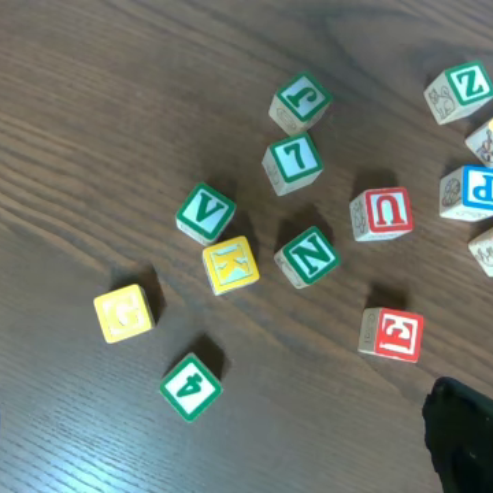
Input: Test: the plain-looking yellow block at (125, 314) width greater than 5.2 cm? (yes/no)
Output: no
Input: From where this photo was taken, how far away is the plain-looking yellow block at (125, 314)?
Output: It's about 28.1 cm away.
